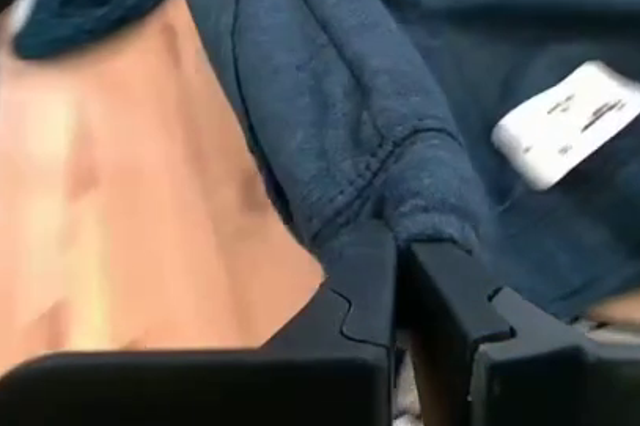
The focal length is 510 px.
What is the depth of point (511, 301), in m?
0.070
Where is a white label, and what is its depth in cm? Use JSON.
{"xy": [574, 120], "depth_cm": 20.1}
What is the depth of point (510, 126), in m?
0.208
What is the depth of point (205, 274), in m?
0.280
